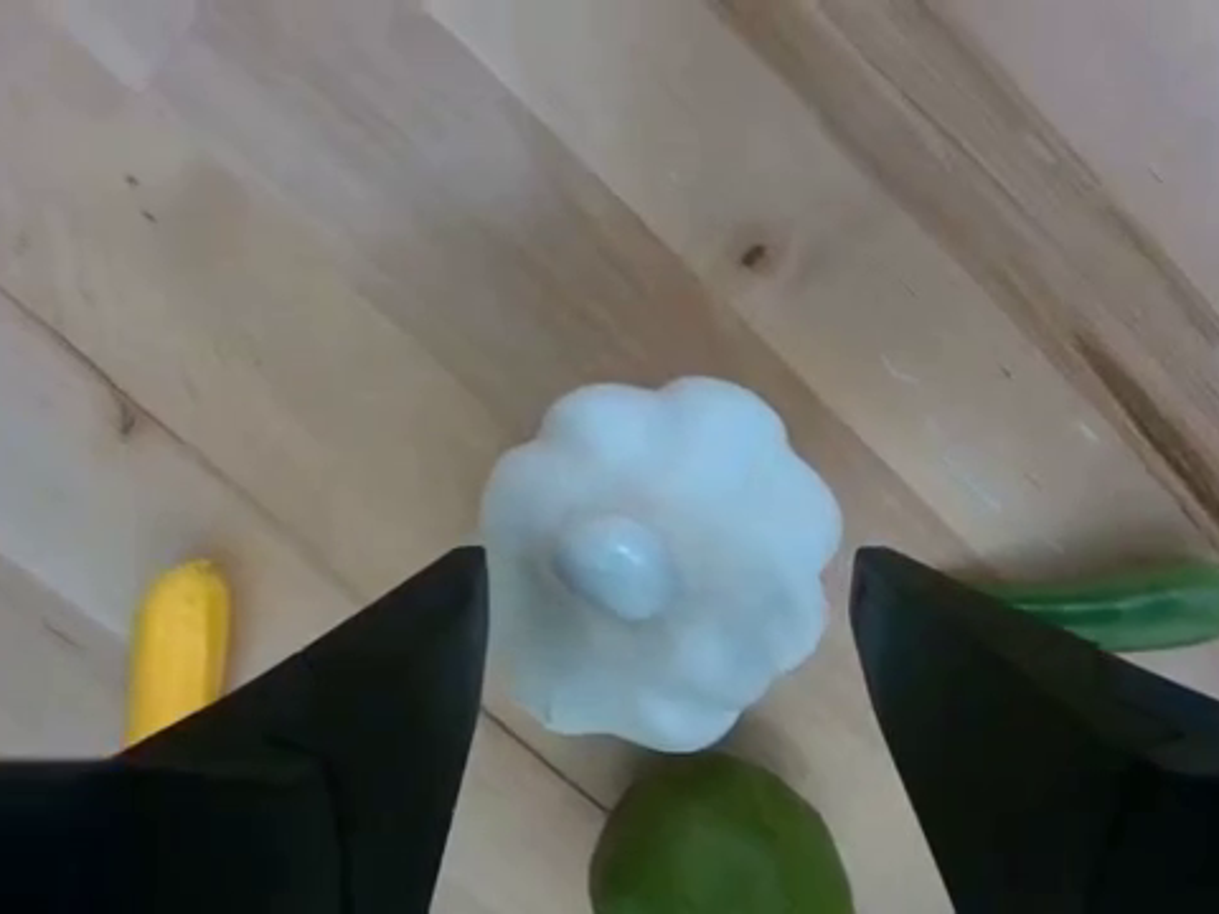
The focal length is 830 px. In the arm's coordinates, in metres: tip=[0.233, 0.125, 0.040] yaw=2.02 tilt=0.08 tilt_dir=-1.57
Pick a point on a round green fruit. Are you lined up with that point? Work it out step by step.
Round green fruit: pixel (719, 839)
Where the gripper would land: (691, 590)
Offset right in the picture ≈ 0.008 m
Offset up in the picture ≈ -0.059 m
Picture right, in the arm's axes = (cos(yaw), sin(yaw)) = (cos(2.02), sin(2.02)) = (-0.434, 0.901)
Picture up, in the arm's axes = (-sin(yaw), cos(yaw)) = (-0.901, -0.434)
Move = offset right × picture right + offset up × picture up = 0.008 × (-0.434, 0.901) + (-0.059) × (-0.901, -0.434) = (0.050, 0.033) m
Goal = tip + move = (0.233, 0.125) + (0.050, 0.033) = (0.283, 0.158) m
Distance to move = √(0.050² + 0.033²) = 0.060 m
Lined up (within 0.02 m)? 0.060 ≥ 0.02, so no
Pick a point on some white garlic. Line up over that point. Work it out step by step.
White garlic: pixel (661, 562)
Where the gripper would land: (691, 590)
Offset right in the picture ≈ -0.004 m
Offset up in the picture ≈ 0.005 m
Picture right, in the arm's axes = (cos(yaw), sin(yaw)) = (cos(2.02), sin(2.02)) = (-0.434, 0.901)
Picture up, in the arm's axes = (-sin(yaw), cos(yaw)) = (-0.901, -0.434)
Move = offset right × picture right + offset up × picture up = -0.004 × (-0.434, 0.901) + 0.005 × (-0.901, -0.434) = (-0.003, -0.006) m
Goal = tip + move = (0.233, 0.125) + (-0.003, -0.006) = (0.230, 0.119) m
Distance to move = √((-0.003)² + (-0.006)²) = 0.007 m
Lined up already (within 0.02 m)? 0.007 < 0.02, so yes
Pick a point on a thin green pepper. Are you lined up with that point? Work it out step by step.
Thin green pepper: pixel (1123, 605)
Where the gripper would land: (691, 590)
Offset right in the picture ≈ 0.081 m
Offset up in the picture ≈ -0.023 m
Picture right, in the arm's axes = (cos(yaw), sin(yaw)) = (cos(2.02), sin(2.02)) = (-0.434, 0.901)
Picture up, in the arm's axes = (-sin(yaw), cos(yaw)) = (-0.901, -0.434)
Move = offset right × picture right + offset up × picture up = 0.081 × (-0.434, 0.901) + (-0.023) × (-0.901, -0.434) = (-0.014, 0.083) m
Goal = tip + move = (0.233, 0.125) + (-0.014, 0.083) = (0.219, 0.208) m
Distance to move = √((-0.014)² + 0.083²) = 0.084 m
Lined up (within 0.02 m)? 0.084 ≥ 0.02, so no
